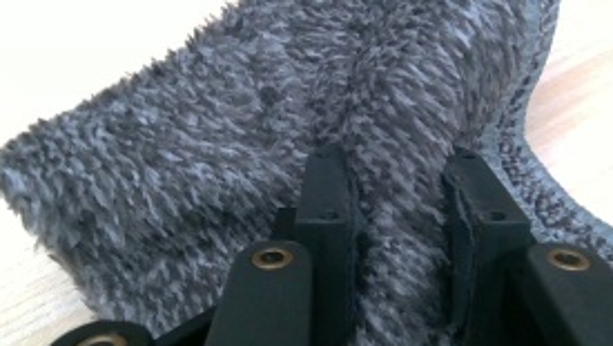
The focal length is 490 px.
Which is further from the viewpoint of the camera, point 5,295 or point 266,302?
point 5,295

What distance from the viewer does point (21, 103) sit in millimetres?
138

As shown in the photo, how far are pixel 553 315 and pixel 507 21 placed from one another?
60 millimetres

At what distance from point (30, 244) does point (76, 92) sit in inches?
1.66

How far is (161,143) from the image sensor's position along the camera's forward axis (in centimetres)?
10.3

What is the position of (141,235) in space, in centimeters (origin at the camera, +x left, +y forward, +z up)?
(3.2, 9.7, -1.2)

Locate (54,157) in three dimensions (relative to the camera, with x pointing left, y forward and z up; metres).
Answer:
(0.048, 0.098, 0.003)

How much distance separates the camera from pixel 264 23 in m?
0.121

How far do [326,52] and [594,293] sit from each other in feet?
0.250

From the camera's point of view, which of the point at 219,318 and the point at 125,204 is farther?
the point at 125,204

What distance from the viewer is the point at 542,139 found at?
0.112 metres

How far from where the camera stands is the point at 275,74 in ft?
0.375

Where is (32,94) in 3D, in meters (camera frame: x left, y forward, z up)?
(0.075, 0.139, 0.021)

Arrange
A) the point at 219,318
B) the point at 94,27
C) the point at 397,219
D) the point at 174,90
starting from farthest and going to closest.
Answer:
the point at 94,27 > the point at 174,90 > the point at 397,219 > the point at 219,318

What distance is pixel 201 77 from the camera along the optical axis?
0.375 feet

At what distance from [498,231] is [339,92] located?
0.154ft

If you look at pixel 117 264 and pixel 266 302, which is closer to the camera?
pixel 266 302

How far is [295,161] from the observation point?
0.104m

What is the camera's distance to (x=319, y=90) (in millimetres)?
110

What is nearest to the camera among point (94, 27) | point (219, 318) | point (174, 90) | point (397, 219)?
point (219, 318)

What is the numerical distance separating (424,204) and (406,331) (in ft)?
0.076

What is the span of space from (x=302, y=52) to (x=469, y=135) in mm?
44

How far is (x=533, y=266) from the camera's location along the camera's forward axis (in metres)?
0.068
